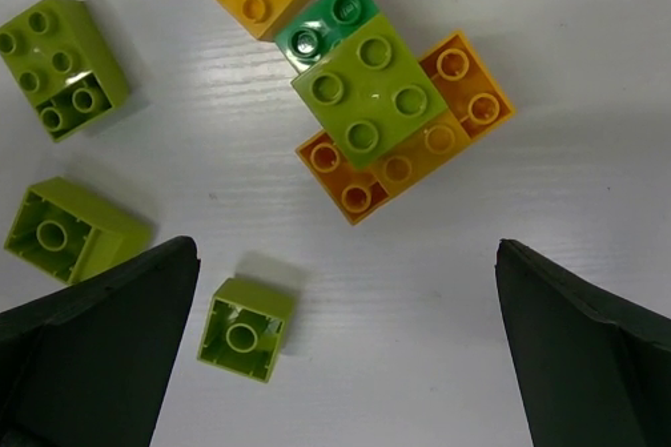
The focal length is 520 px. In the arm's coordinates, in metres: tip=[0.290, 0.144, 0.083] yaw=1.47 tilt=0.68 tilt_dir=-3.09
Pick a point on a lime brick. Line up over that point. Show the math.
Lime brick: pixel (369, 93)
Where the gripper would land: (355, 228)
Offset right in the picture ≈ 0.007 m
Offset up in the picture ≈ 0.045 m
Picture right, in the arm's axes = (cos(yaw), sin(yaw)) = (cos(1.47), sin(1.47)) = (0.101, 0.995)
Picture up, in the arm's axes = (-sin(yaw), cos(yaw)) = (-0.995, 0.101)
Move = offset right * picture right + offset up * picture up = 0.007 * (0.101, 0.995) + 0.045 * (-0.995, 0.101) = (-0.044, 0.012) m
New position = tip + move = (0.290, 0.144) + (-0.044, 0.012) = (0.246, 0.156) m
Length of the move = sqrt((-0.044)^2 + 0.012^2) = 0.046 m
Lined up already (within 0.02 m)? 0.046 >= 0.02, so no
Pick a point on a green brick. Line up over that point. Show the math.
Green brick: pixel (55, 53)
Where the gripper would land: (355, 228)
Offset right in the picture ≈ -0.117 m
Offset up in the picture ≈ 0.057 m
Picture right, in the arm's axes = (cos(yaw), sin(yaw)) = (cos(1.47), sin(1.47)) = (0.101, 0.995)
Picture up, in the arm's axes = (-sin(yaw), cos(yaw)) = (-0.995, 0.101)
Move = offset right * picture right + offset up * picture up = -0.117 * (0.101, 0.995) + 0.057 * (-0.995, 0.101) = (-0.069, -0.111) m
New position = tip + move = (0.290, 0.144) + (-0.069, -0.111) = (0.221, 0.033) m
Length of the move = sqrt((-0.069)^2 + (-0.111)^2) = 0.131 m
Lined up already (within 0.02 m)? 0.131 >= 0.02, so no
